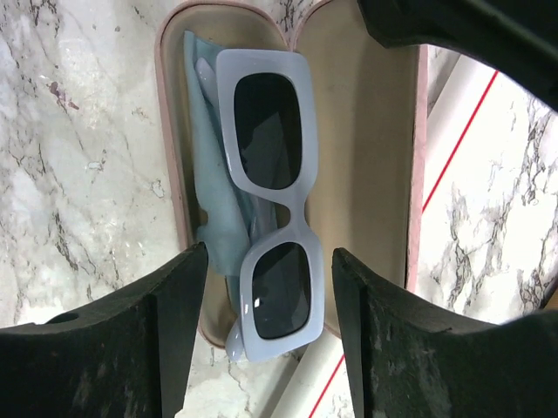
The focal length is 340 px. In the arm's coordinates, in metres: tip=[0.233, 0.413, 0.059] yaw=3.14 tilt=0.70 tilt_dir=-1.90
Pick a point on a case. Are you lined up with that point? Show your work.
Case: pixel (363, 205)
Spot straight below the gripper: (267, 254)
Error right in the image ≈ 0.045 m
Error up in the image ≈ 0.019 m
Image right, in the arm's axes = (cos(yaw), sin(yaw)) = (cos(3.14), sin(3.14)) = (-1.000, 0.002)
Image up, in the arm's axes = (-sin(yaw), cos(yaw)) = (-0.002, -1.000)
Move = error right · image right + error up · image up = 0.045 · (-1.000, 0.002) + 0.019 · (-0.002, -1.000) = (-0.045, -0.019) m
New position = tip + move = (0.233, 0.413) + (-0.045, -0.019) = (0.188, 0.394) m
Distance to move = √((-0.045)² + (-0.019)²) = 0.049 m
Lined up (within 0.02 m)? 0.049 ≥ 0.02, so no
